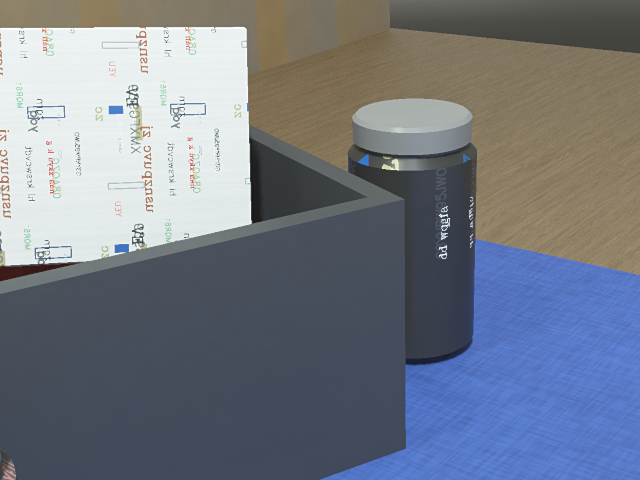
### how far is pixel (x=297, y=317) from the jar at (x=437, y=212) in real life
around 123 mm

### The jar at (x=437, y=212) or pixel (x=527, y=231), which one's closer?
the jar at (x=437, y=212)

### From the camera's viewpoint, is pixel (x=566, y=171) closer in than pixel (x=297, y=317)? (yes/no)
no

### Distance of pixel (x=94, y=265) relative to pixel (x=445, y=384)?
around 220 mm

### How far is pixel (x=441, y=280) beyond pixel (x=94, y=265) as seen from the camera?
around 154 mm

### From the camera, how far is pixel (x=445, y=384)?
around 553 mm

### So how far away from us is pixel (x=465, y=204) in this picture?
around 549 mm

